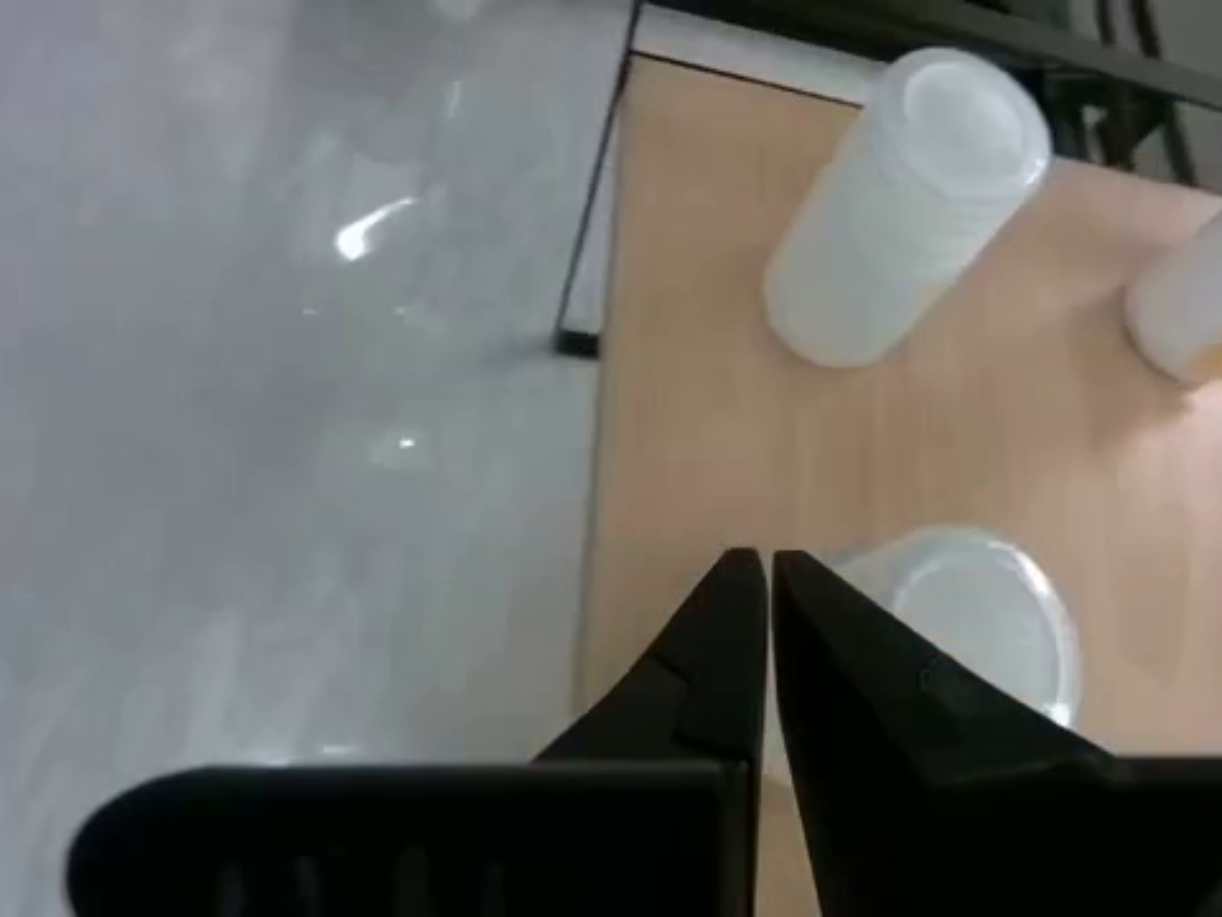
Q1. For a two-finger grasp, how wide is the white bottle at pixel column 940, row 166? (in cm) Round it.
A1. 3 cm

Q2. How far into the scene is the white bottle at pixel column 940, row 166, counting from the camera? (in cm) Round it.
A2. 14 cm

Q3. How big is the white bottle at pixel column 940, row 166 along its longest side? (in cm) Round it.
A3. 6 cm

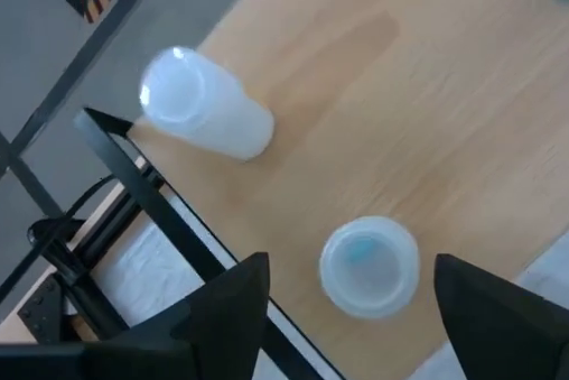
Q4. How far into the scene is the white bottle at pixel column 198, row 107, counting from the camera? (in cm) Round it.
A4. 13 cm

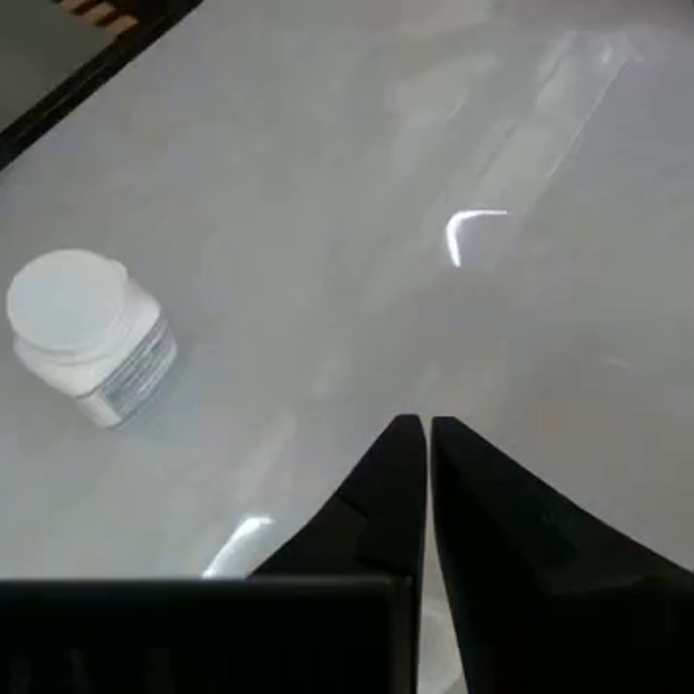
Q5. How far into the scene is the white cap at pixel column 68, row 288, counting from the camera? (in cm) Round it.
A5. 21 cm

